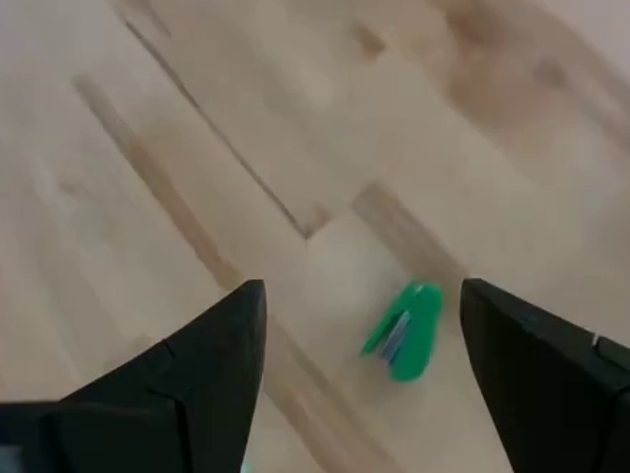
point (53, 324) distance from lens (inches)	9
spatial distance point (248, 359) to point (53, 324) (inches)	7
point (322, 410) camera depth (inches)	7
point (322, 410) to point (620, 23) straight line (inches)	8
